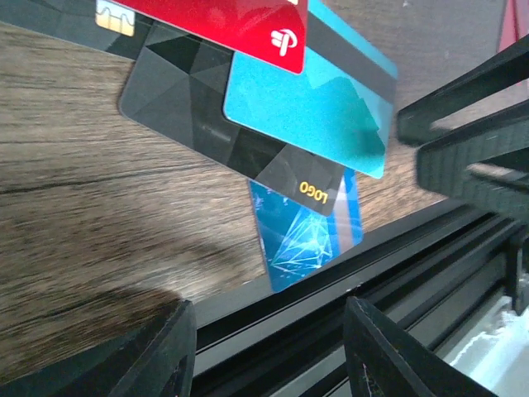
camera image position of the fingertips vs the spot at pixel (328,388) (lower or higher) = higher
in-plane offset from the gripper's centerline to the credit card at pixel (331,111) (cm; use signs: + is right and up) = [2.4, 5.1]
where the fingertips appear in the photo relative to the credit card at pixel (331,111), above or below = below
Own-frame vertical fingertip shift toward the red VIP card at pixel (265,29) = up
